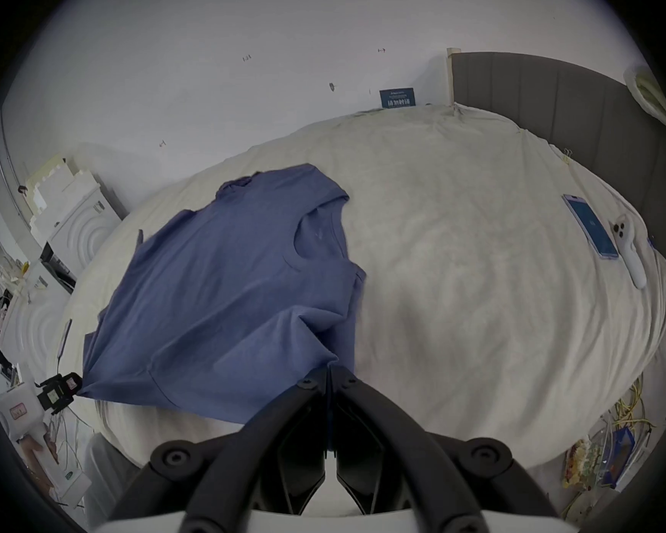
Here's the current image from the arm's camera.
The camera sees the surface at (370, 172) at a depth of 39.9cm.
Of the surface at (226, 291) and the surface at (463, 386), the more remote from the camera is the surface at (226, 291).
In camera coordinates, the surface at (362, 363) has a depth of 18.1cm.
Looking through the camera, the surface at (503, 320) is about 16.6cm away.
